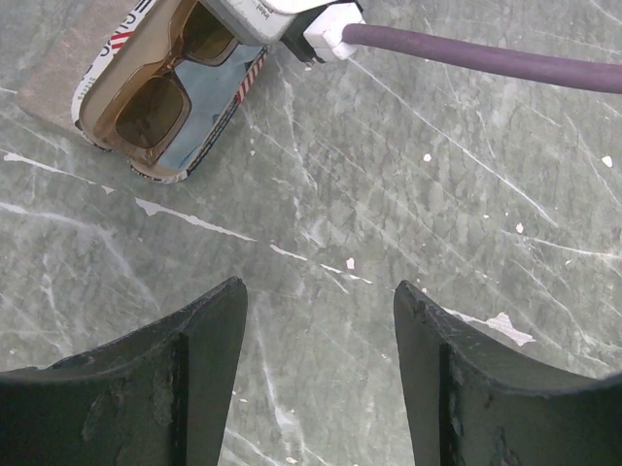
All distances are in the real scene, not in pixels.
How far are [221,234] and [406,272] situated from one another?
0.147 metres

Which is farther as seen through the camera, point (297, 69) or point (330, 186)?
point (297, 69)

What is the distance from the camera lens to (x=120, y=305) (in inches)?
12.48

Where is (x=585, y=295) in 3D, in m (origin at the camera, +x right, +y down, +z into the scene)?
(0.217, 0.050, 0.317)

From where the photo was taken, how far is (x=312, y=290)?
1.049 feet

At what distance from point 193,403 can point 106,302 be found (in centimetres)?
25.5

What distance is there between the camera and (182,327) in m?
0.097

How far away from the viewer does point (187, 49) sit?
30.8 cm

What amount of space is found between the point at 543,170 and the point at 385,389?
0.226 metres

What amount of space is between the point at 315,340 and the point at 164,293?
0.386 ft

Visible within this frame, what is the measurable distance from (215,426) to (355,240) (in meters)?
0.229

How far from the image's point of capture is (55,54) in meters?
0.335

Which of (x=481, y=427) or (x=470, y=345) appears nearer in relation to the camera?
(x=481, y=427)

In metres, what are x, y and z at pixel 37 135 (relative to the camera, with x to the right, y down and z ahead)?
(-0.223, -0.080, 0.355)

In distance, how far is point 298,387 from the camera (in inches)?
11.83

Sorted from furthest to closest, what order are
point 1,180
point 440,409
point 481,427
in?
1. point 1,180
2. point 440,409
3. point 481,427

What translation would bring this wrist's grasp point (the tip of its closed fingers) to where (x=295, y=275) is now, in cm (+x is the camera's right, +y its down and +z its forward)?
(-1.4, 1.4, 17.3)

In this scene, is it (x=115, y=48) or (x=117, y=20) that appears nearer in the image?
(x=115, y=48)

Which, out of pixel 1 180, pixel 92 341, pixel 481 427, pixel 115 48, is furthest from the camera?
pixel 1 180

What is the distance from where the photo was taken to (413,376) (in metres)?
0.112

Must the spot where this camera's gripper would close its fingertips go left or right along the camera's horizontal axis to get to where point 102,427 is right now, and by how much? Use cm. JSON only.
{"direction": "left", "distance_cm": 3.2}

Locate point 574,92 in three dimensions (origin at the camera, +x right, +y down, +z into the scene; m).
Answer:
(0.241, -0.128, 0.366)

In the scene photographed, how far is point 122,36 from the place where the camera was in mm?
290

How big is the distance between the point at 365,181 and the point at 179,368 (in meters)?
0.276

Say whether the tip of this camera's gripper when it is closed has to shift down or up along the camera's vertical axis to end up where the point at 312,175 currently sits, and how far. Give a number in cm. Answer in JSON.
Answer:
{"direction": "up", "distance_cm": 6.6}

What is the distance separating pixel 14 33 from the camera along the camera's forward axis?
0.381 meters

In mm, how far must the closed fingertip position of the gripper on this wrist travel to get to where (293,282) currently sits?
174
